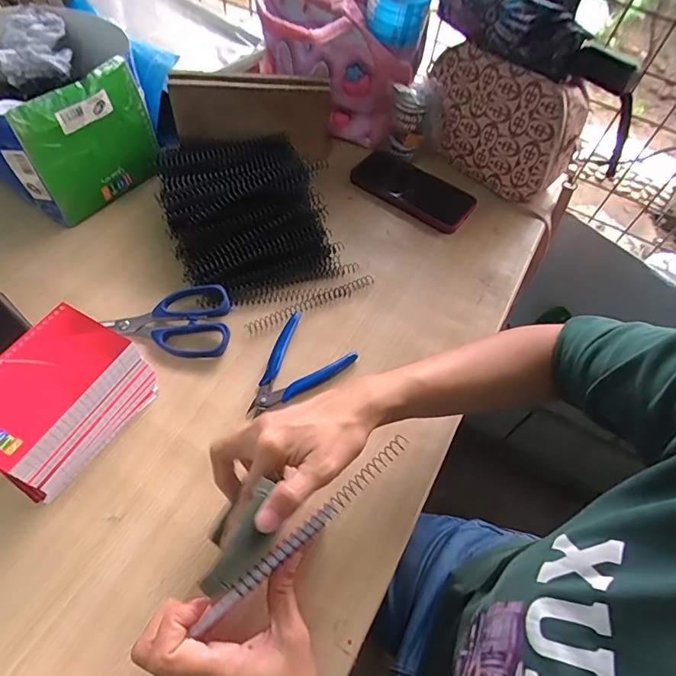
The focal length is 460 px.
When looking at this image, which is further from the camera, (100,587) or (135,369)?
(135,369)

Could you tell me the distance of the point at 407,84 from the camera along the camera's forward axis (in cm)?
61.8

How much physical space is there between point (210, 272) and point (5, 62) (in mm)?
353

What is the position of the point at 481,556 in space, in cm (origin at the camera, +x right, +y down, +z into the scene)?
(16.0, 24.4, 51.3)

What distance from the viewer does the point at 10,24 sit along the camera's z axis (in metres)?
0.549

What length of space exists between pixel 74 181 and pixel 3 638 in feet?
1.467

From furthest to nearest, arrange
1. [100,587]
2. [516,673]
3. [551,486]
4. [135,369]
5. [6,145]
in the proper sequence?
[551,486]
[6,145]
[135,369]
[100,587]
[516,673]

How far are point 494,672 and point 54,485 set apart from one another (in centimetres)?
34.9

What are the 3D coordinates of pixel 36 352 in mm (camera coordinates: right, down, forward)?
(-251, 12, 383)

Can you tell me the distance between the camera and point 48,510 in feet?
1.276

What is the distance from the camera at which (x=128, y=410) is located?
16.85 inches

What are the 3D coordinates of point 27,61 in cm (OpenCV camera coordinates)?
(-37.1, -33.0, 55.0)

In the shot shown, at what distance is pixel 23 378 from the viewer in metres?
0.371

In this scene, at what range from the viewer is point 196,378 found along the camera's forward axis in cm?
46.7

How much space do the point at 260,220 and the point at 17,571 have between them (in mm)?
393

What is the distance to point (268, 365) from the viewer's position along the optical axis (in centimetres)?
47.1

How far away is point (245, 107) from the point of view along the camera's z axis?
57.7cm

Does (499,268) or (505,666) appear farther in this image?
(499,268)

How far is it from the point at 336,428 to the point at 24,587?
0.912 ft

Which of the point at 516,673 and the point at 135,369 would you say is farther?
the point at 135,369

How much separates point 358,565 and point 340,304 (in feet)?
0.898

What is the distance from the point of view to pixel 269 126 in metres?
0.601

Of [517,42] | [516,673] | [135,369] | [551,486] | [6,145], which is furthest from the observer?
[551,486]
